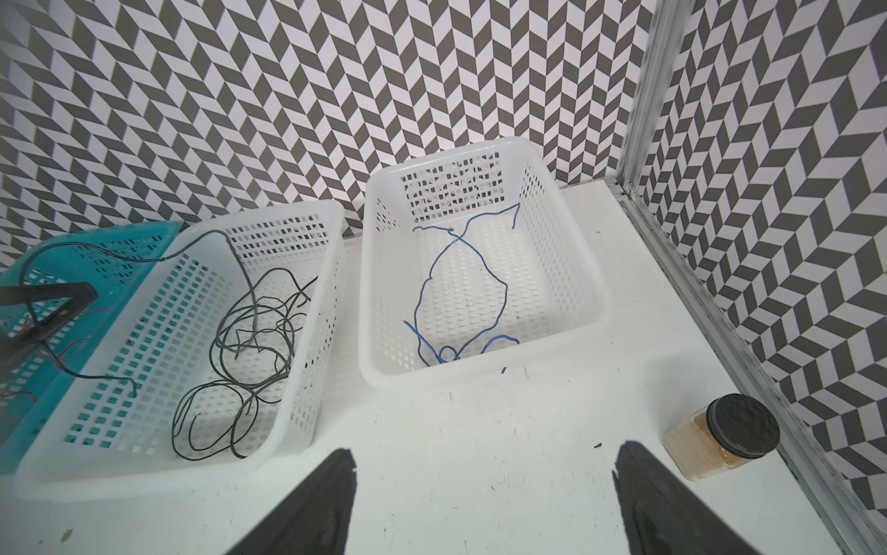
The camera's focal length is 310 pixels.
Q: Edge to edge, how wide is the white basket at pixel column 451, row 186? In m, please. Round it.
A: 0.27 m
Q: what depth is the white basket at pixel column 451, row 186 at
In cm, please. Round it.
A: 51 cm
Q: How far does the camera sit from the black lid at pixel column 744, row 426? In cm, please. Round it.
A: 25 cm
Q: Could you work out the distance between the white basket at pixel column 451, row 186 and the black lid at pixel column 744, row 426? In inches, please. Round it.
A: 17 in
